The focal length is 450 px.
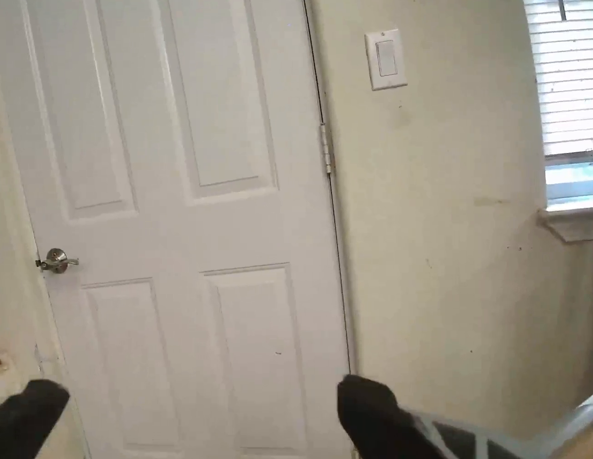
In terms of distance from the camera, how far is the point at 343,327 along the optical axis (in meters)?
1.053

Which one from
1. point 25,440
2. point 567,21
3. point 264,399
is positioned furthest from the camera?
point 264,399

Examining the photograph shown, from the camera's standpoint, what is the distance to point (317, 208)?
102.4 centimetres

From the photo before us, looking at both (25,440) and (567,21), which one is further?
(567,21)

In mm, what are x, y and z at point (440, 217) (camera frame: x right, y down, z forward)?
(299, -26, 969)

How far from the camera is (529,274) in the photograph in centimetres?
95.7

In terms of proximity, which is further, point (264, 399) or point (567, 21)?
point (264, 399)

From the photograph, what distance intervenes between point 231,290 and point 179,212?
0.757ft

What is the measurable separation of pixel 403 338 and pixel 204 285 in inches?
18.87

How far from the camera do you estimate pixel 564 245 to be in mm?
940

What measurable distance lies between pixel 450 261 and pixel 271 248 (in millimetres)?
382

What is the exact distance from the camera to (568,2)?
3.035 feet

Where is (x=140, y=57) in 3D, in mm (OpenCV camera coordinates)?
(-356, -416, 1028)

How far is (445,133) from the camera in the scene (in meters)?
0.947

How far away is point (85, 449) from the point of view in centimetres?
120.5

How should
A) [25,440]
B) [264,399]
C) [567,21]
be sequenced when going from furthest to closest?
[264,399] > [567,21] > [25,440]

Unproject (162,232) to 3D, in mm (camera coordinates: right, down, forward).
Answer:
(-323, 0, 1082)

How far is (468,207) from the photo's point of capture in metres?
0.961

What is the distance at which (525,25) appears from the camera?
90.4cm

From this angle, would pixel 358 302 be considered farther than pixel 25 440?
Yes

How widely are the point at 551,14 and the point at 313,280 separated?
0.747 m

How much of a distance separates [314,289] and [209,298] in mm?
261

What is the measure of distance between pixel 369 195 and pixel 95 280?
0.729m
